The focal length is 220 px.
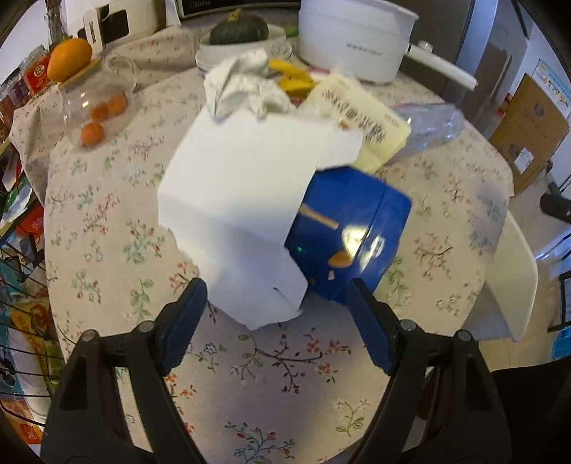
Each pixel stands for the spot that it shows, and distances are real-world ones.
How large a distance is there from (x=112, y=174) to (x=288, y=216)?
0.23 meters

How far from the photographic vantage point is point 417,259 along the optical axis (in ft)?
0.56

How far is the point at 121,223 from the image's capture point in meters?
0.18

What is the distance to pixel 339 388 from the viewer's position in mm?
123

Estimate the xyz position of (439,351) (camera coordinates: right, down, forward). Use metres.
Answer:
(0.061, 0.048, 0.055)

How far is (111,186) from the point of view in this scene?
20.2cm

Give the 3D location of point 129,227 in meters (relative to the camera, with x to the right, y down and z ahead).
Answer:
(-0.143, 0.002, 0.180)

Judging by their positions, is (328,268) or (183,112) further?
(183,112)

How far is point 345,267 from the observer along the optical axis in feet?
0.43

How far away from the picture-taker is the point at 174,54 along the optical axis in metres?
0.33

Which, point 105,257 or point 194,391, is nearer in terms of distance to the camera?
point 194,391

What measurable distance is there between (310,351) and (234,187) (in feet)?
0.42

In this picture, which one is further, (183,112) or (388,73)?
(388,73)

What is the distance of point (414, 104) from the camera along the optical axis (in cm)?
20.0

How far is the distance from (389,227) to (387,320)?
0.245ft

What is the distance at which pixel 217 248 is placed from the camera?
15.2cm

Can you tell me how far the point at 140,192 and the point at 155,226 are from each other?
51 mm

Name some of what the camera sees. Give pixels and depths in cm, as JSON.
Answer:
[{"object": "blue-and-white carton", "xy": [278, 214], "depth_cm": 13.7}, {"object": "cream printed wrapper", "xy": [360, 118], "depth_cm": 16.1}]
